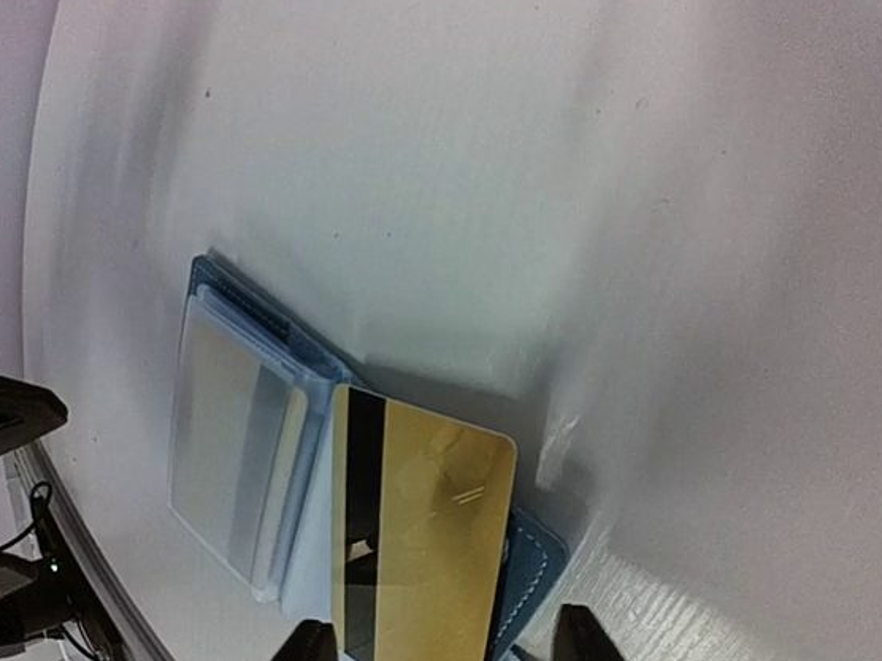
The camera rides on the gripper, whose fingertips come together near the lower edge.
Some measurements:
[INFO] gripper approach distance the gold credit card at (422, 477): 4 cm
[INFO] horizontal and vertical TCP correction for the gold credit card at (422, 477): left by 0 cm, then up by 1 cm
